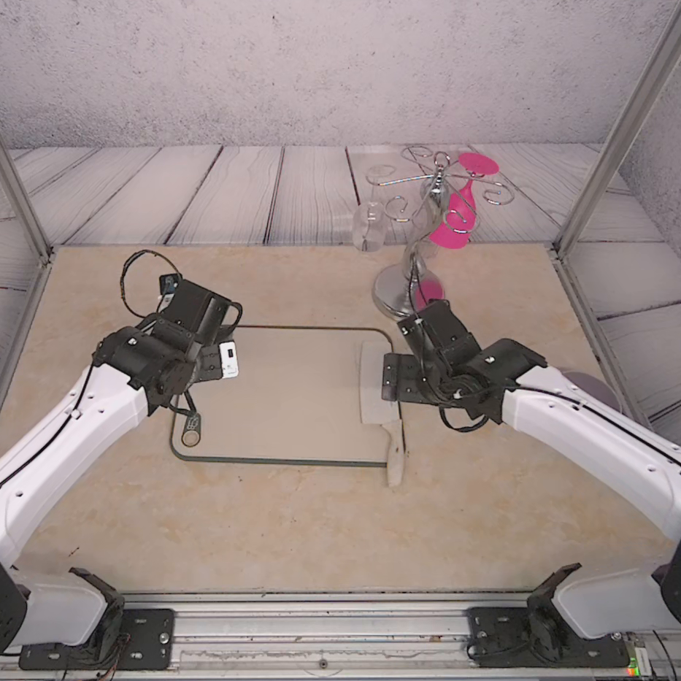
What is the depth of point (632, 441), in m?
0.481
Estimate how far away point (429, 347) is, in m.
0.655
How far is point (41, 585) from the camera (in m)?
0.547
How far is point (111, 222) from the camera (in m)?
1.231
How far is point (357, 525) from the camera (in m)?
0.853
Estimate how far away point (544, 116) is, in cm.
103.3
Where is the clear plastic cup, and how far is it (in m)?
(368, 225), 1.087 m
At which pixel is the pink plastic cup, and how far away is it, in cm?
(462, 211), 102.6 cm
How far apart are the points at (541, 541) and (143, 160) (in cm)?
96.7
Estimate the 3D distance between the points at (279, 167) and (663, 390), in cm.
80.9
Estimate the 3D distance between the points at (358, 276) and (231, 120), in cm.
41.3
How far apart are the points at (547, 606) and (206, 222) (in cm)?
91.0
